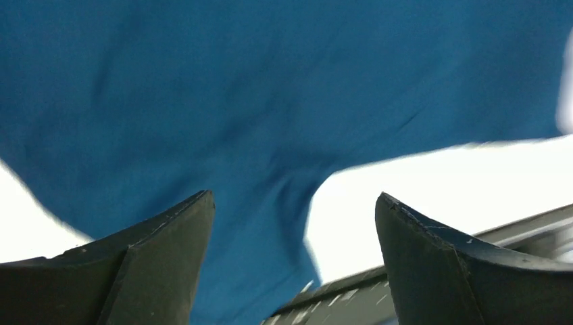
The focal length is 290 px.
(1) Using depth, how far is the spot at pixel (241, 270) from the spot at pixel (97, 198)? Reply in plain English.
Solution: In the real scene, the spot at pixel (241, 270) and the spot at pixel (97, 198) are separated by 5.6 inches, point to point.
(2) Does the spot at pixel (539, 181) lie beyond 40 inches of the camera? Answer yes or no.
Solution: no
(3) So how far is the spot at pixel (539, 181) from the spot at pixel (84, 178)? Reply in plain English.
Solution: The distance of the spot at pixel (539, 181) from the spot at pixel (84, 178) is about 22.5 inches.
(4) Depth estimate for the spot at pixel (97, 198), please. Reply in plain English.
Solution: The distance from the camera to the spot at pixel (97, 198) is 8.8 inches.
